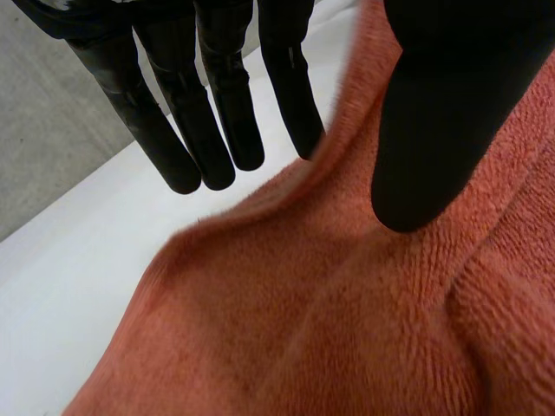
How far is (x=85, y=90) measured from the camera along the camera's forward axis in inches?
18.84

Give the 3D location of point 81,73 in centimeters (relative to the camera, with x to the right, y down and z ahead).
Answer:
(-27.5, -19.2, 47.0)

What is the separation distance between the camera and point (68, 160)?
484 millimetres

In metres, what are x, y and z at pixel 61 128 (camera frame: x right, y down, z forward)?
(-0.303, -0.115, 0.470)

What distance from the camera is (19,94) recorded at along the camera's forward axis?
43.2 centimetres

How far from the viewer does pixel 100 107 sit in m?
0.496

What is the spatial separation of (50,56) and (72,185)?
173mm

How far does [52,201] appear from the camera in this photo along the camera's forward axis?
0.478 metres

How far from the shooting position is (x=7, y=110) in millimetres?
427

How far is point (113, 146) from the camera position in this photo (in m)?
0.518

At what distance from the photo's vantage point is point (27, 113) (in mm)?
442

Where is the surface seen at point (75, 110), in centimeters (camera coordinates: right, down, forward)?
(-28.6, -14.2, 47.7)

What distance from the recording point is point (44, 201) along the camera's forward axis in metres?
0.473
